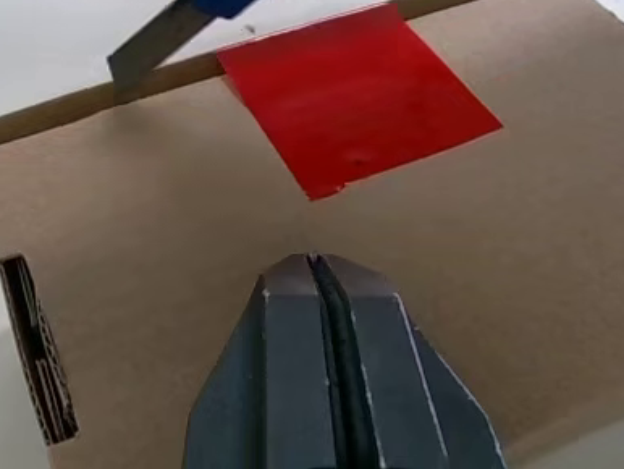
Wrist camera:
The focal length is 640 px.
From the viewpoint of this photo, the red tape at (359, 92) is 142mm away.
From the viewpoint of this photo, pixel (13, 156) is 128mm away.
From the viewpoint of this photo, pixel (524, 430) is 97mm away.
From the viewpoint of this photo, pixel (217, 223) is 119mm away.
